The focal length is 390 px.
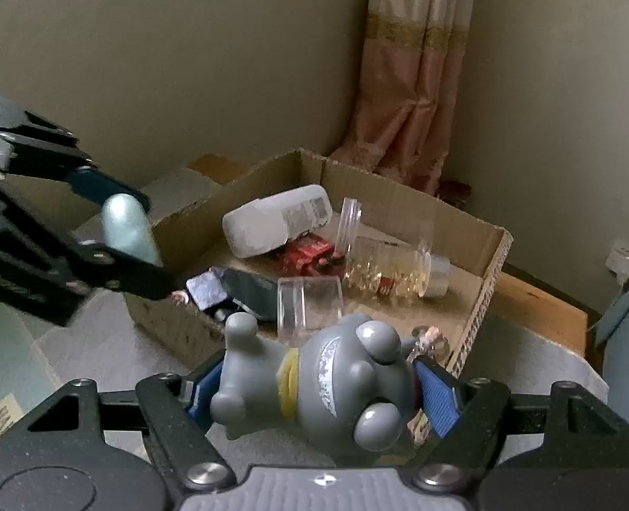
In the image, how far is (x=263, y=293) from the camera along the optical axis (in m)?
0.31

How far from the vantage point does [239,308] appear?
29.8 cm

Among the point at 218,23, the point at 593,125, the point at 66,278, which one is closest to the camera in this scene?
the point at 66,278

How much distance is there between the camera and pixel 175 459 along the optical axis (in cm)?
6.0

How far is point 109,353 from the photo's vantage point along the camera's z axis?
0.948 feet

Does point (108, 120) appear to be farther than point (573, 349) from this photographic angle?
Yes

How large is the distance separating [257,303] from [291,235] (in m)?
0.07

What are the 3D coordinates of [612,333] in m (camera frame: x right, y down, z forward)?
(0.785, 0.200, 0.805)

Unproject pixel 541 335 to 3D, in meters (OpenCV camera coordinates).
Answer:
(0.224, 0.078, 0.337)

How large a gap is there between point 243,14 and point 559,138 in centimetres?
87.4

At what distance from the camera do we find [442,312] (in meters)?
0.34

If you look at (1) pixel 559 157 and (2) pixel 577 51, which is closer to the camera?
(2) pixel 577 51

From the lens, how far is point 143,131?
50.5 cm

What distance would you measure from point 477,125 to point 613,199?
18.17 inches

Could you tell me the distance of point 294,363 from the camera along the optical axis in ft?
0.37

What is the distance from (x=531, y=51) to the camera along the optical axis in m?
0.83

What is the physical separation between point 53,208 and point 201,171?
8.32 inches

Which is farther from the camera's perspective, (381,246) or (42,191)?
(42,191)

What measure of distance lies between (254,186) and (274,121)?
408 millimetres

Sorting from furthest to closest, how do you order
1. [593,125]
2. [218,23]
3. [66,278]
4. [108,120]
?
[593,125], [218,23], [108,120], [66,278]

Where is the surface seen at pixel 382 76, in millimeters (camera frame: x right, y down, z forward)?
(151, -408, 824)

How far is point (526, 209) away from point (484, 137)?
0.825ft

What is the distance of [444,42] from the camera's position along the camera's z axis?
716 mm
